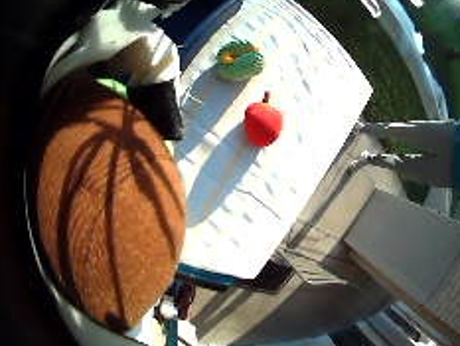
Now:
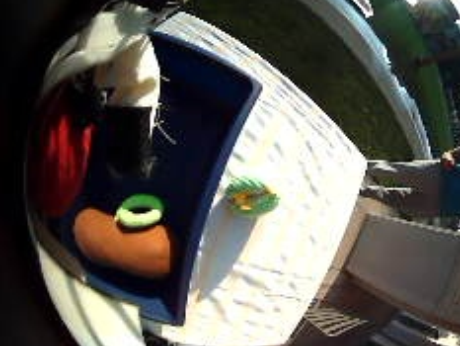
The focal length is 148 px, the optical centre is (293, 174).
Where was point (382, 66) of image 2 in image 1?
[411, 48]
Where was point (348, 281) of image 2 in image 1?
[346, 255]
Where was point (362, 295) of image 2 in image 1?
[356, 275]
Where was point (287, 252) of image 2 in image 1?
hidden
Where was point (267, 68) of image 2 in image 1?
out of view
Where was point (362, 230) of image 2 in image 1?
[367, 203]
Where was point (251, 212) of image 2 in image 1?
[234, 69]
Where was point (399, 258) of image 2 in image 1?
[401, 238]
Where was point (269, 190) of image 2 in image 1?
[253, 47]
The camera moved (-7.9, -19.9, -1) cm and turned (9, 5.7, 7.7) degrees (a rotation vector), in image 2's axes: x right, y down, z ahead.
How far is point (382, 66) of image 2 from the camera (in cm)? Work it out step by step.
In image 1: (411, 48)
Lens distortion: too large to triangulate
Depth ~ 205.3 cm
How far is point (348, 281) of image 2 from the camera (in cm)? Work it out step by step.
In image 1: (346, 255)
Lens distortion: too large to triangulate
Depth ~ 168.5 cm
